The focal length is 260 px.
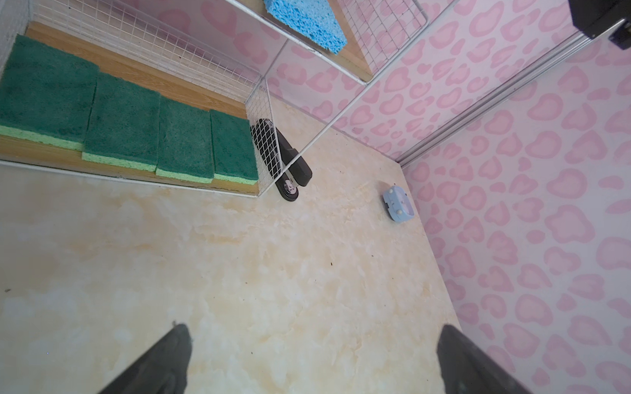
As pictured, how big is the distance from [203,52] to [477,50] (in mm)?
654

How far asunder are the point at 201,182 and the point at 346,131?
548 mm

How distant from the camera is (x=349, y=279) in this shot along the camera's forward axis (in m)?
0.493

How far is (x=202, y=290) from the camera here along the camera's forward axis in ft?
1.023

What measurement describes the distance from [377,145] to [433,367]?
604 millimetres

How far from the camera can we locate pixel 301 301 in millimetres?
399

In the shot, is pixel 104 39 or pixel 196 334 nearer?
pixel 196 334

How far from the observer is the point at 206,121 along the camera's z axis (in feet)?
1.274

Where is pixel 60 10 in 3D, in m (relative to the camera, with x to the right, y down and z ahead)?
(-0.359, -0.246, 0.349)

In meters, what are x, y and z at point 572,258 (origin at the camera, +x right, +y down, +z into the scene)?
(0.605, 0.134, 0.614)

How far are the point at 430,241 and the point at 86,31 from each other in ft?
3.106

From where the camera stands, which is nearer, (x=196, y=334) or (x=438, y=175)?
(x=196, y=334)

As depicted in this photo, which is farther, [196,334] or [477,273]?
[477,273]

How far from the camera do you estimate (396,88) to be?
69.7cm

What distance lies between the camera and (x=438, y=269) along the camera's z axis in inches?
32.52

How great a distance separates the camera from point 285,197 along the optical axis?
47.1 centimetres

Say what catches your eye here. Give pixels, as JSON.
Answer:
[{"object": "black stapler", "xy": [300, 167]}]

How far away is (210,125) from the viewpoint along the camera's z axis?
1.284 ft
